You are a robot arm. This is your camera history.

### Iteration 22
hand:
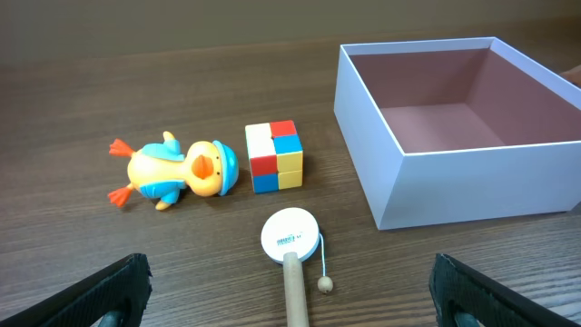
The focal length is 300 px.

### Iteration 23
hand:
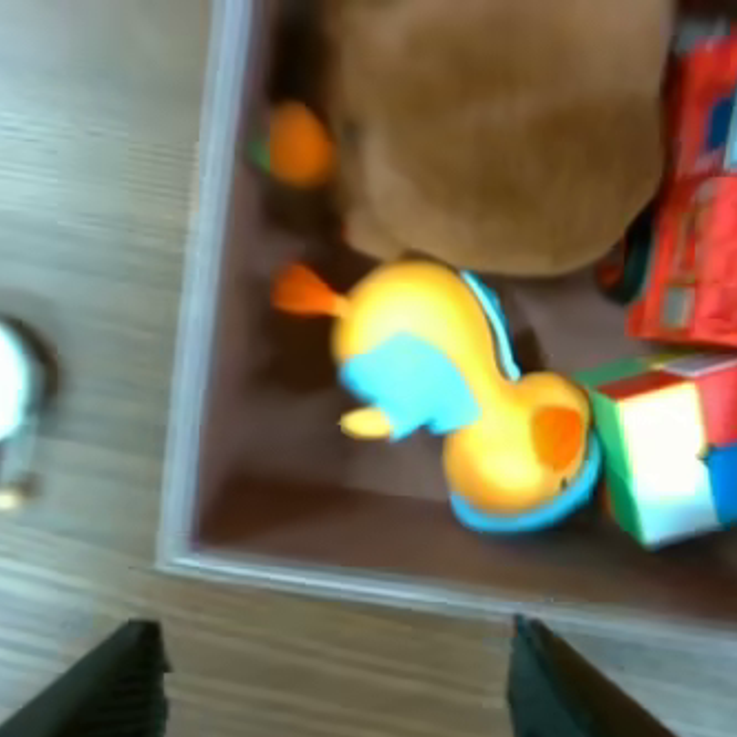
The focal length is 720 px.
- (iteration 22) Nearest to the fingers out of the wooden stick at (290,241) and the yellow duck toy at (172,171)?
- The wooden stick
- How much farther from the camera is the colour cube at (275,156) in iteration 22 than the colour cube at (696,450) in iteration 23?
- 1.9 in
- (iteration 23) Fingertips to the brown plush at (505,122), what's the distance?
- 5.5 in
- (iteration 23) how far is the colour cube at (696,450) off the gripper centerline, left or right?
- Right by 4.3 in
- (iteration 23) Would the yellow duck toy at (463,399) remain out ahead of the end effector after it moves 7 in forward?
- No
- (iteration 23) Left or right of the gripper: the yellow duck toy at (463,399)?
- Right
